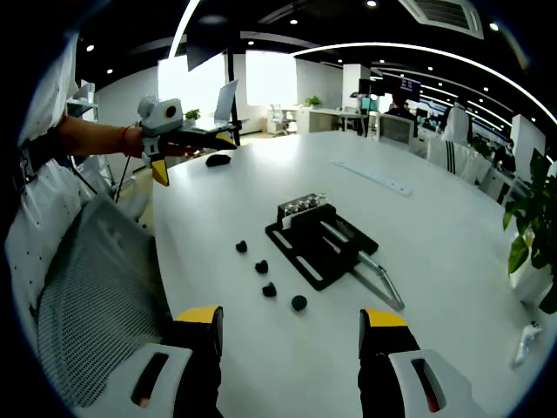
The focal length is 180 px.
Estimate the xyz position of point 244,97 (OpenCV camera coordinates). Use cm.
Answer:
(-109.7, -324.5, 390.3)

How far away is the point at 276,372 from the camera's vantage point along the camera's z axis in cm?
14.8

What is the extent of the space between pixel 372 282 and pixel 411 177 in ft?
1.690

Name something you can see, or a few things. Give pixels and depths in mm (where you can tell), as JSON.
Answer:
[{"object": "white power strip", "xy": [372, 177], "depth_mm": 521}, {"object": "white controller", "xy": [522, 340]}, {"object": "dark vise", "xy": [317, 243], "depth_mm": 283}, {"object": "black mouse", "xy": [218, 160], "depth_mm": 619}]

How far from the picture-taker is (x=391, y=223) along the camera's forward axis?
1.117 feet

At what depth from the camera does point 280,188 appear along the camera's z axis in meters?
0.457

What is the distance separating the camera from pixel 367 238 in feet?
0.984

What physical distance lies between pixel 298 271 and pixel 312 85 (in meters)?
6.274

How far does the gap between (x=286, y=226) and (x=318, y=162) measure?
40.8cm

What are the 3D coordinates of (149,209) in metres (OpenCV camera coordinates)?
(-1.658, -0.169, 1.786)

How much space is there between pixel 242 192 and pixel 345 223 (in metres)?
0.259

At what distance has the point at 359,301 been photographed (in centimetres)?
21.4

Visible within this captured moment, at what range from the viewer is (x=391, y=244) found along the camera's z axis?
29.4cm

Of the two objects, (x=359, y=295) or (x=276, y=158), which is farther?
(x=276, y=158)

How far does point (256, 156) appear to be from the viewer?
0.673 metres

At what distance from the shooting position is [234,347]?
0.170 m

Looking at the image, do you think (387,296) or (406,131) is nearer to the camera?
(387,296)

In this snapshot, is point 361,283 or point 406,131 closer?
point 361,283
